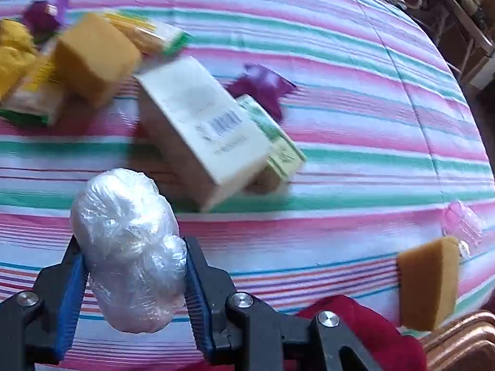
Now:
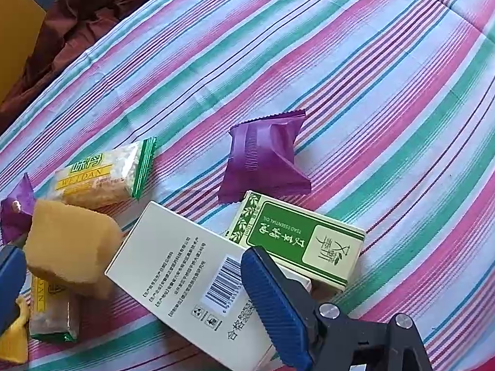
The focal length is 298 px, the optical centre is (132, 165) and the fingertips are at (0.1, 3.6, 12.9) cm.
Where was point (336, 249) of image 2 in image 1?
[286, 155]
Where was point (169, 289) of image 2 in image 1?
[183, 107]
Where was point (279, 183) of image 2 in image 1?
[266, 106]
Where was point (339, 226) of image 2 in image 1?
[293, 147]
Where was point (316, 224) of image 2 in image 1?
[281, 137]
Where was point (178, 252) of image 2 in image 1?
[198, 90]
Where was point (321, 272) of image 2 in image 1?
[272, 161]
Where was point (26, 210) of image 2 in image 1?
[56, 17]
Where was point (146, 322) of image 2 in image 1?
[120, 141]
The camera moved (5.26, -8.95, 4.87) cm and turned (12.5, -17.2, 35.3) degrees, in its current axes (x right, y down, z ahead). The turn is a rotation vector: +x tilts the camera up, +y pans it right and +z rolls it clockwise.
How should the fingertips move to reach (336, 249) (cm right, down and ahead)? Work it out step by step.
In image 1: (286, 155)
Lens distortion: too large to triangulate
Depth ≈ 11.1 cm
Right of the camera ≈ 9.5 cm
Down from the camera ≈ 3.9 cm
Offset = (right, down, depth) − fingertips = (9.5, 3.9, 11.1) − (0.1, 3.6, 12.9) = (9.4, 0.3, -1.8) cm
Between the fingers? no
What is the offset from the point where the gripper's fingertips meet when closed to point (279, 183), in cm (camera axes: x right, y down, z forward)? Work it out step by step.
In image 1: (266, 106)
Lens distortion: too large to triangulate
Depth ≈ 15.2 cm
Right of the camera ≈ 8.2 cm
Down from the camera ≈ 1.0 cm
Offset = (right, down, depth) − fingertips = (8.2, 1.0, 15.2) − (0.1, 3.6, 12.9) = (8.1, -2.6, 2.3) cm
Between the fingers? no
